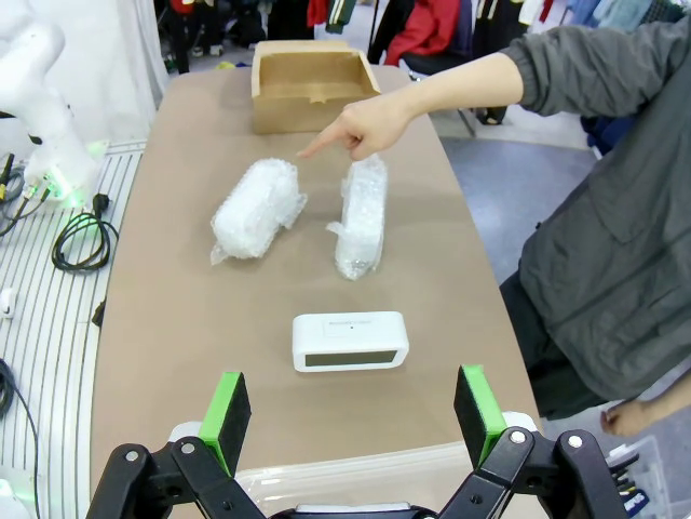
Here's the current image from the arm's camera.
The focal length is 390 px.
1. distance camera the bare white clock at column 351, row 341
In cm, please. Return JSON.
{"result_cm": 44}
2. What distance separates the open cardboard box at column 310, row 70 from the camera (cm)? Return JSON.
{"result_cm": 82}
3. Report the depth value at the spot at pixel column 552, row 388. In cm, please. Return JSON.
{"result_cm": 72}
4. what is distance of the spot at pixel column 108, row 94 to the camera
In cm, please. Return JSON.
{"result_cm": 154}
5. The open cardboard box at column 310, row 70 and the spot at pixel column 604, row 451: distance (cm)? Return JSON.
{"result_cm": 173}
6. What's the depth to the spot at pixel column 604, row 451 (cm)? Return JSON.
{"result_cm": 126}
